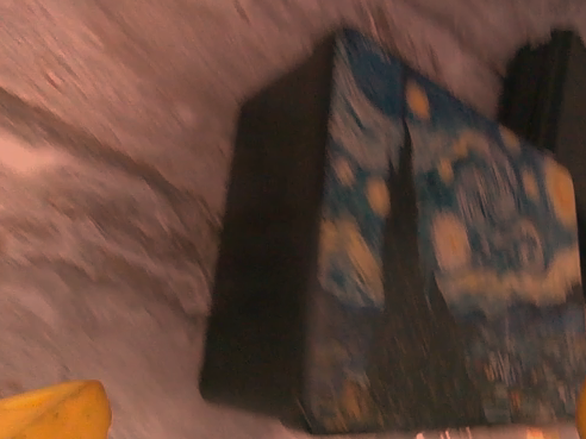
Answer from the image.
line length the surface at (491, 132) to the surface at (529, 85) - 207 millimetres.
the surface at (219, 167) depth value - 260 millimetres.
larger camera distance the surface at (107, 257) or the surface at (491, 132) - The surface at (491, 132).
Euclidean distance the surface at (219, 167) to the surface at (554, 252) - 221 millimetres.
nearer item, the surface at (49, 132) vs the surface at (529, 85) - The surface at (49, 132).
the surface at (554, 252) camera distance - 295 millimetres.
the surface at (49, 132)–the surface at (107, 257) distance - 60 millimetres.
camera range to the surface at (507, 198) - 271 millimetres.
